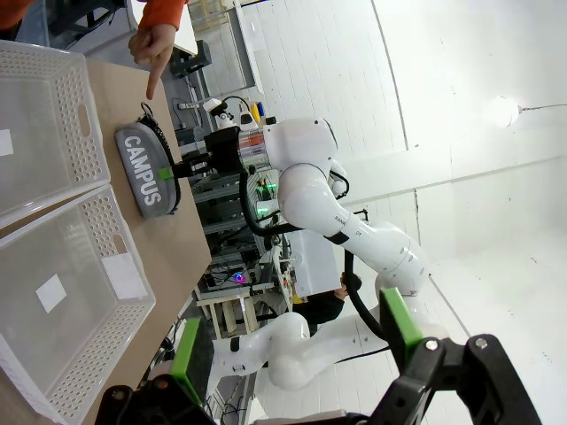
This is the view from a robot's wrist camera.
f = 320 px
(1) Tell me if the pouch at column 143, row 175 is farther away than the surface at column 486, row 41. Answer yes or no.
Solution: no
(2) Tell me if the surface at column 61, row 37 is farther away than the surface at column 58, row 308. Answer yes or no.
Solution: yes
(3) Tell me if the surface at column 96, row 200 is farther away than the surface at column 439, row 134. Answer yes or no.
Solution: no
